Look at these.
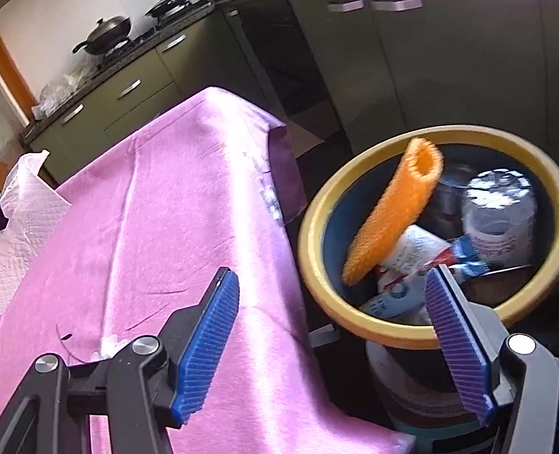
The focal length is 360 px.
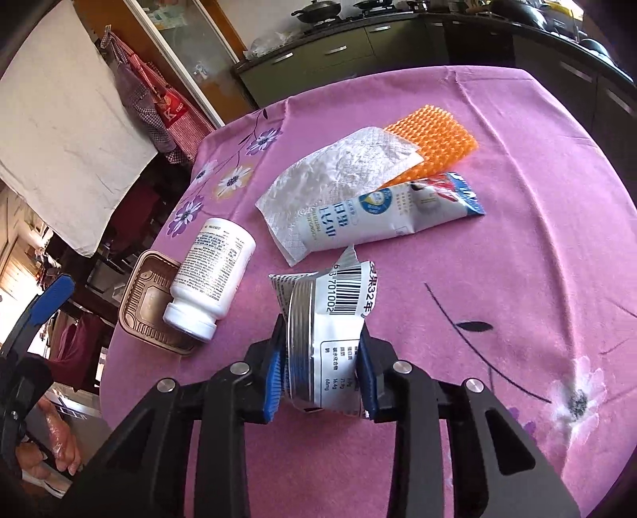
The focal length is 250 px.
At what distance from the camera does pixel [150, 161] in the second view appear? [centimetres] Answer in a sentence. I'd estimate 96.2 centimeters.
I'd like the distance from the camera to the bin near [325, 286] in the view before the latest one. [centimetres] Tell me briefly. 27.0 centimeters, roughly.
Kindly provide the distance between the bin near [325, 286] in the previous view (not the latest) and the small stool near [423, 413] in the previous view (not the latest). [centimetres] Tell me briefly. About 31.0 centimeters, straight-line.
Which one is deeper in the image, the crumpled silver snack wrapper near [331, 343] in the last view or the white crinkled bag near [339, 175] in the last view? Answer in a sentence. It's the white crinkled bag.
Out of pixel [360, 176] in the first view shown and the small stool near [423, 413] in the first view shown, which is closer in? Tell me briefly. Should be pixel [360, 176] in the first view shown.
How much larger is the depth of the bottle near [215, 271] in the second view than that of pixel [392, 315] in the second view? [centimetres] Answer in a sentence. The bottle near [215, 271] in the second view is farther by 2.6 centimeters.
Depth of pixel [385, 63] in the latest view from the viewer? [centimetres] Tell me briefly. 115.4 centimeters, roughly.
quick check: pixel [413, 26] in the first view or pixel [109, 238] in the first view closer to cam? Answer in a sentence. It's pixel [109, 238] in the first view.
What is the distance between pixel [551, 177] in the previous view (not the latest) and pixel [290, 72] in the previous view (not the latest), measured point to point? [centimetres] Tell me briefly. Straight line: 125.5 centimeters.
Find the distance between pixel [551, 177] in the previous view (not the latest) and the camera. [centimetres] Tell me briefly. 22.8 centimeters or so.
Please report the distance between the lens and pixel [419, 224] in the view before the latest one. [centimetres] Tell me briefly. Somewhere near 34.7 centimeters.
